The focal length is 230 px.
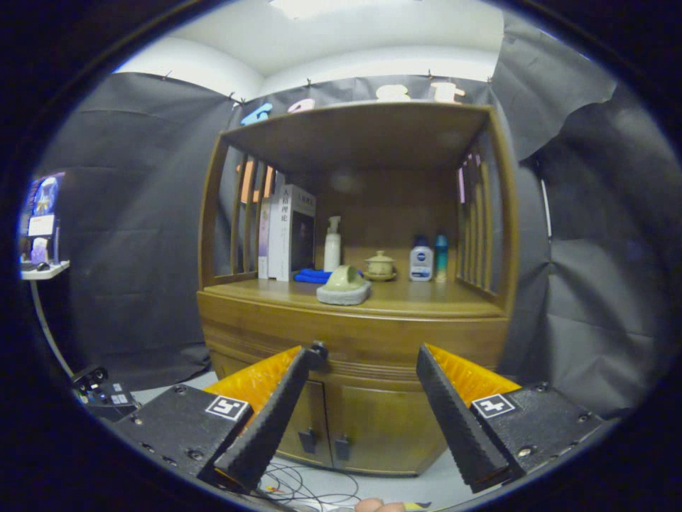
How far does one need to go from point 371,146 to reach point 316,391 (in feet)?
1.998

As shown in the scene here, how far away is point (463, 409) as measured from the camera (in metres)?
0.061

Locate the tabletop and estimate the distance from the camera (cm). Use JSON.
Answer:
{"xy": [399, 297], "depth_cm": 39.1}

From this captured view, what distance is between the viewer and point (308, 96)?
1.105 meters

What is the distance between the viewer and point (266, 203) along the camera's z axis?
0.592m

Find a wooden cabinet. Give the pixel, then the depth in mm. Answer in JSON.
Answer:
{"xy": [357, 397], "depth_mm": 301}

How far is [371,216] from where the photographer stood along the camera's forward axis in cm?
66.4

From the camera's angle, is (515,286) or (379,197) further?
(379,197)

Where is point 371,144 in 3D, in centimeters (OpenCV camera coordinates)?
(6.8, -30.9, 48.4)

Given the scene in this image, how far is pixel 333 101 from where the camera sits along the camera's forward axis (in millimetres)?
1042

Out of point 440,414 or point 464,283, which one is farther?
point 464,283

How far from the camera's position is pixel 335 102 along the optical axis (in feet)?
3.403

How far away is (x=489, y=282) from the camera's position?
0.344 m

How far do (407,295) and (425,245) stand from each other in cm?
24.0

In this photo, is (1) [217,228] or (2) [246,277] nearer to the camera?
(2) [246,277]

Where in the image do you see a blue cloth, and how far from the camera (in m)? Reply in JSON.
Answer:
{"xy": [312, 276], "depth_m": 0.551}

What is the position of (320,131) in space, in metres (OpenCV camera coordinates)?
(-0.054, -0.318, 0.436)

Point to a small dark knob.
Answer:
[318, 350]

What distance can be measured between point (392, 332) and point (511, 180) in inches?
12.07

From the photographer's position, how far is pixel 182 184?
1.062 m

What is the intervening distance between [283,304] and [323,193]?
0.484 metres

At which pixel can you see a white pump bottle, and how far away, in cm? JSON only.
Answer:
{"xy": [332, 243], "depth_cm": 64.7}

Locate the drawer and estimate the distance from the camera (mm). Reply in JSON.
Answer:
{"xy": [364, 340], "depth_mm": 299}
